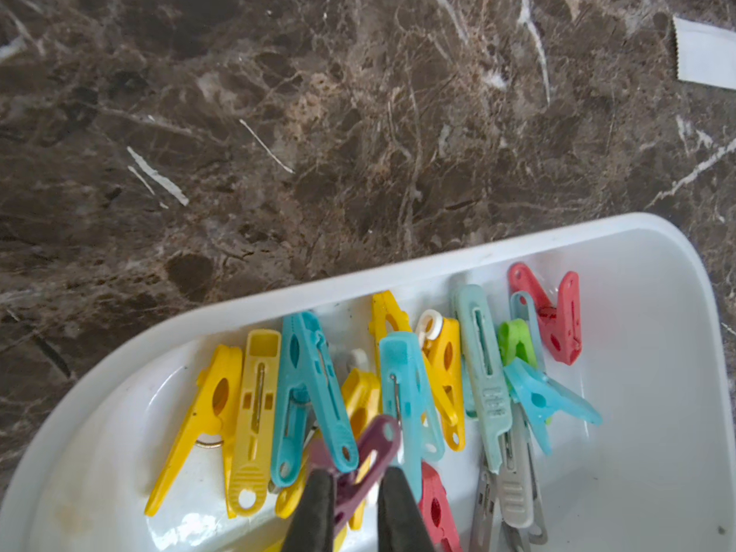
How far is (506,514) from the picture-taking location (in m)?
0.17

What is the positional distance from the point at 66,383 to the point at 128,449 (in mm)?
29

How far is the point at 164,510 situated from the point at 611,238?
0.19 meters

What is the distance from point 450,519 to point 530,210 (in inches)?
5.83

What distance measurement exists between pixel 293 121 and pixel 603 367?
0.20 metres

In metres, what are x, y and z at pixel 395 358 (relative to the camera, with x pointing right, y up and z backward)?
(0.010, -0.028, -0.142)

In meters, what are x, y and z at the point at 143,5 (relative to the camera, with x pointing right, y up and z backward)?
(-0.082, 0.092, -0.138)

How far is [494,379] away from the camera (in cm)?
16.6

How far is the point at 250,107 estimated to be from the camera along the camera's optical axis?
0.15 m

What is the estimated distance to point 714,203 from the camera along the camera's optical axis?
29.1 centimetres

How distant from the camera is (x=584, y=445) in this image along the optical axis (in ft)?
0.73

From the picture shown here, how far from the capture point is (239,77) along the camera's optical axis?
15.2 centimetres

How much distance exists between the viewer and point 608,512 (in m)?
0.21

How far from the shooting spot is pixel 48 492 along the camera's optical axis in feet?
0.24

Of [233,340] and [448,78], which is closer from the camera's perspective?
[233,340]

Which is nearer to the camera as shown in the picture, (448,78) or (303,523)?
(303,523)

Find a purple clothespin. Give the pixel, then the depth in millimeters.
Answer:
(375, 447), 129 millimeters

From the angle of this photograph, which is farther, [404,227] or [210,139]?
[404,227]

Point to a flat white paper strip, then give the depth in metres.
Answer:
[732, 60], 0.300 metres
